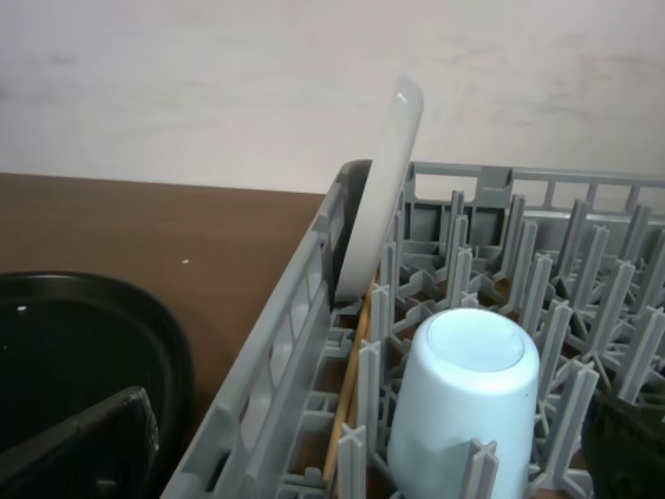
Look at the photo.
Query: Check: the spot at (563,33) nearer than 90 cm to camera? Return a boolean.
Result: True
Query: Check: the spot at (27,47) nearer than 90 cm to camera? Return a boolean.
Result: True
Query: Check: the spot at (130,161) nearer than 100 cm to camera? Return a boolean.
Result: True
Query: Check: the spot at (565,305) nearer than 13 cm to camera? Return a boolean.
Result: False
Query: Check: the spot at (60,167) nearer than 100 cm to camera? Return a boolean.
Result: True
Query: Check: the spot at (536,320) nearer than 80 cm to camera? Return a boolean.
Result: True
